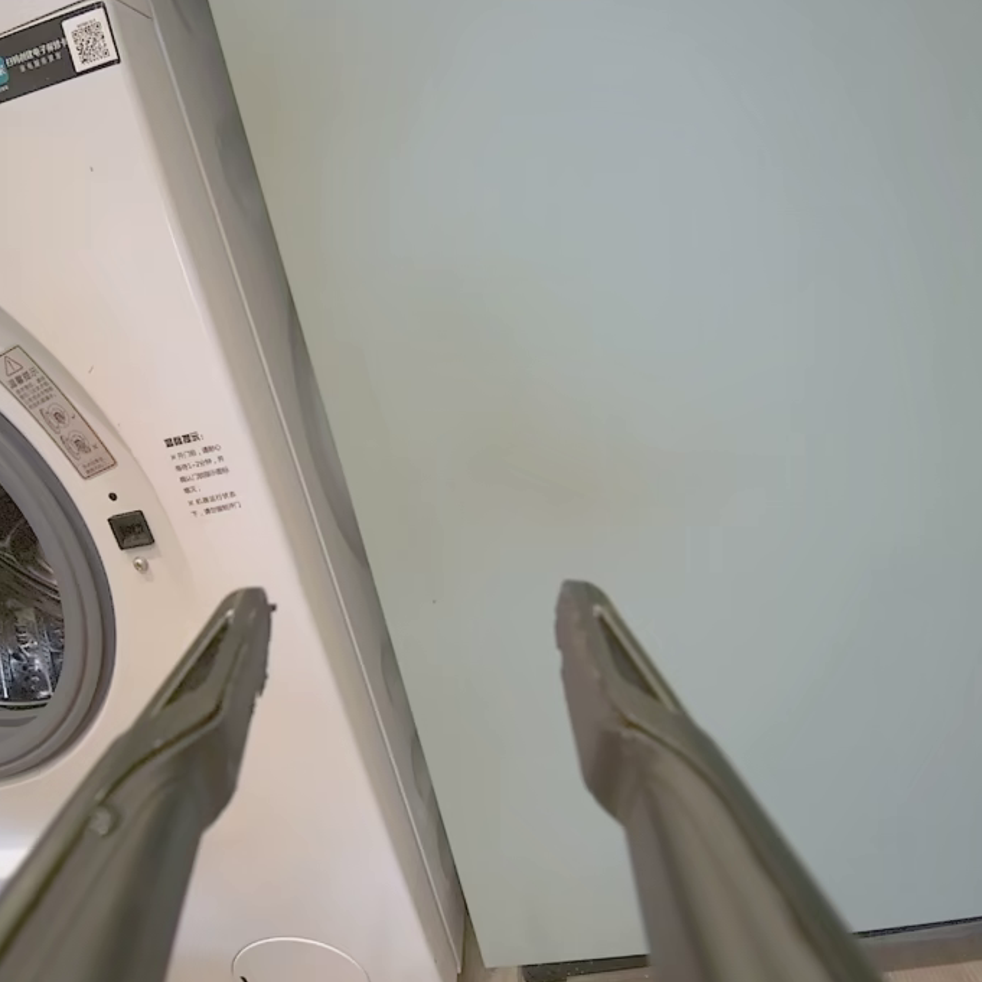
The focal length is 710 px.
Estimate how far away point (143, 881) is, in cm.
6.7
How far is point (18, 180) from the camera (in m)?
0.334
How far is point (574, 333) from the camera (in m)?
0.349
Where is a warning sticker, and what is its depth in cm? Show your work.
Pixel: (20, 374)
Endpoints: (2, 355), (104, 470)
Apparent size = √((104 − 2)² + (470 − 355)²) = 154 px
Actual size ≈ 8.3 cm
Depth = focal length × actual size ÷ apparent size = 710 × 8.3 ÷ 154 = 38.3 cm
